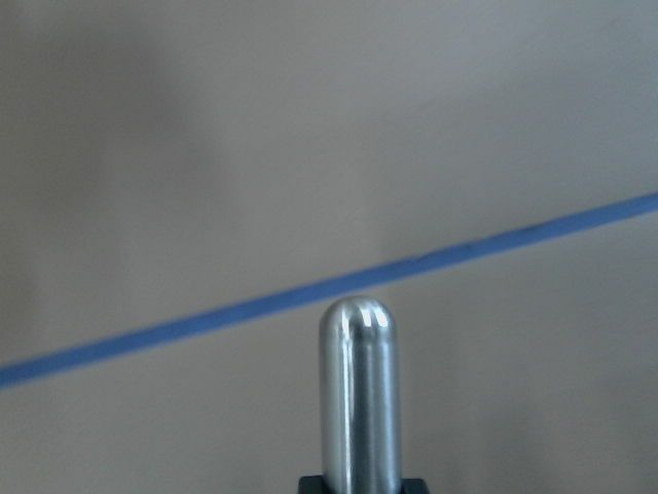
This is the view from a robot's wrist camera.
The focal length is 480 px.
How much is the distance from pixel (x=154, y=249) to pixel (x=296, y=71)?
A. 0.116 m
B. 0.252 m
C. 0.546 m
A
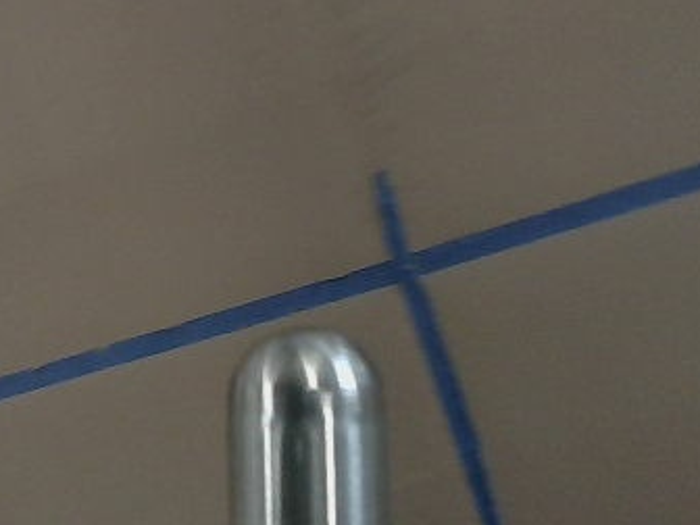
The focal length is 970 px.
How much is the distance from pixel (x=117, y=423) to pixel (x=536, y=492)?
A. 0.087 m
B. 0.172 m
B
